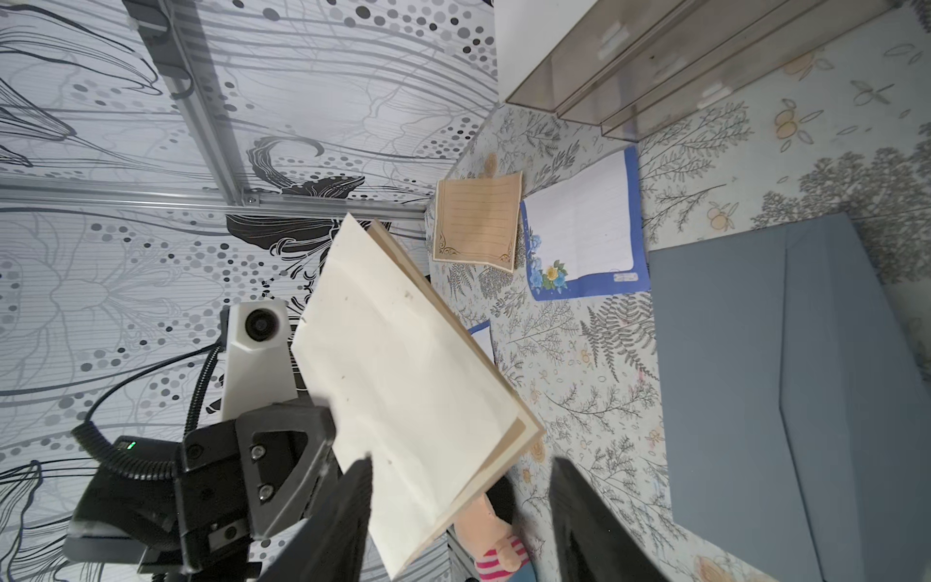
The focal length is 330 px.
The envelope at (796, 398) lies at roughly 8.2 inches from the camera.
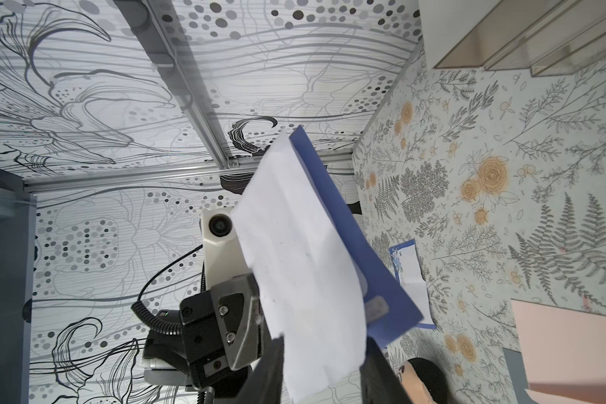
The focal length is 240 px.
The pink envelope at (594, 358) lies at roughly 9.0 inches from the camera.
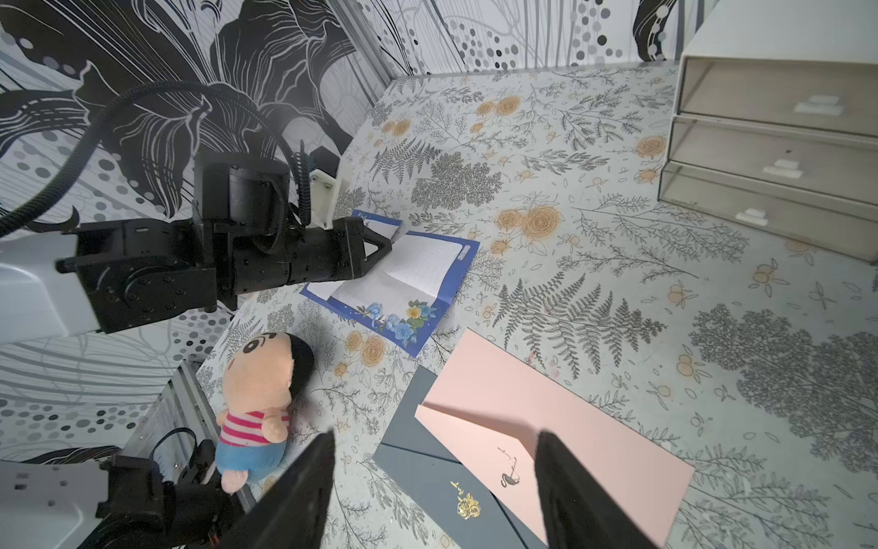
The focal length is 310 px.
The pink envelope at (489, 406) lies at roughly 12.4 inches from the camera.
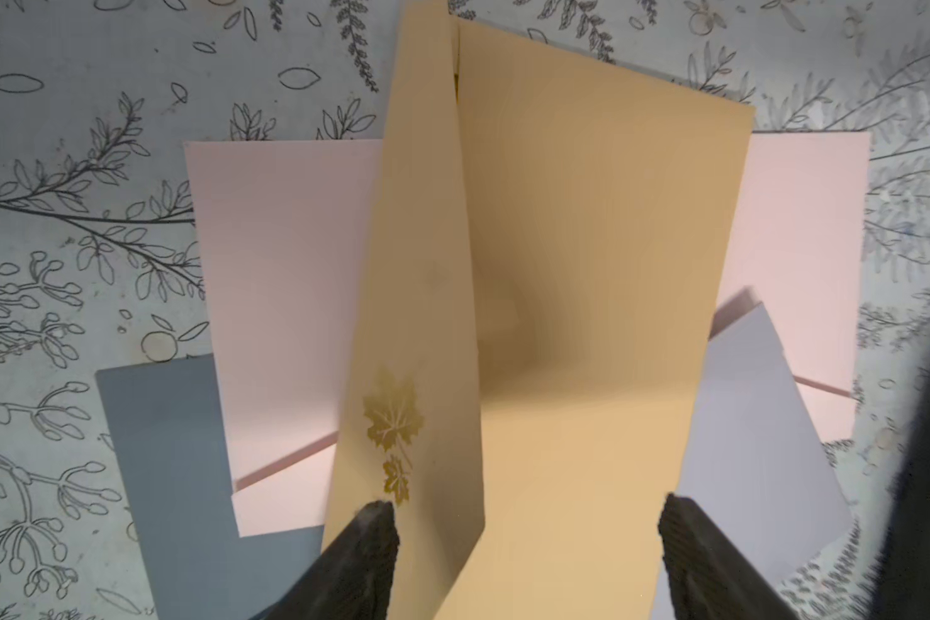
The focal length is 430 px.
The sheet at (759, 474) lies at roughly 6.4 inches from the camera.
